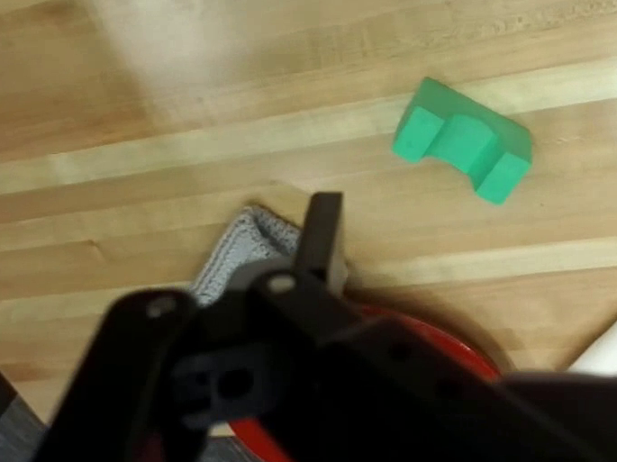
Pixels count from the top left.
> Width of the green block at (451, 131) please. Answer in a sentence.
It's about 4.0 centimetres across.
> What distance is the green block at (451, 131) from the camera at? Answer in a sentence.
The camera is 39.0 centimetres from the green block at (451, 131).
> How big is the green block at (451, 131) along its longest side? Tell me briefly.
around 7.9 centimetres
